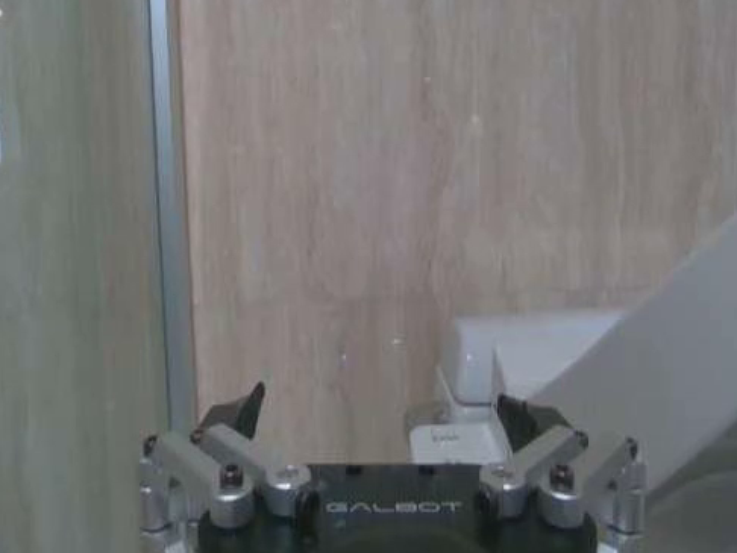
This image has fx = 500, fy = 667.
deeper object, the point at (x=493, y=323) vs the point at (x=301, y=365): point at (x=301, y=365)
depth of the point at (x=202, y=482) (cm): 13.9
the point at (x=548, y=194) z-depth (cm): 78.9
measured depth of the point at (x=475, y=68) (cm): 78.5
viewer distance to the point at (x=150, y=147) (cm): 68.7
